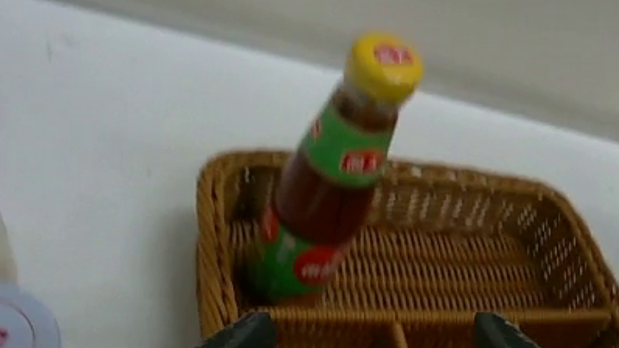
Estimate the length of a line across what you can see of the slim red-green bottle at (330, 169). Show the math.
Physical span ≈ 4.2 cm
Edge pixels: (295, 153), (373, 189)
Apparent span = sqrt((373 - 295)^2 + (189 - 153)^2) = 86 px
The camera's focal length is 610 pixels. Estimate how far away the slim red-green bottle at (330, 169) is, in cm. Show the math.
Distance = focal length * physical span / apparent span = 610 * 4.2 / 86 = 29.8 cm
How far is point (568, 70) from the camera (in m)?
0.657
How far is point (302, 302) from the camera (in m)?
0.367
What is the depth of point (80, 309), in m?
0.344
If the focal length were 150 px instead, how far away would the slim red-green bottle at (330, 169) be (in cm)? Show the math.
Distance = focal length * physical span / apparent span = 150 * 4.2 / 86 = 7.3 cm
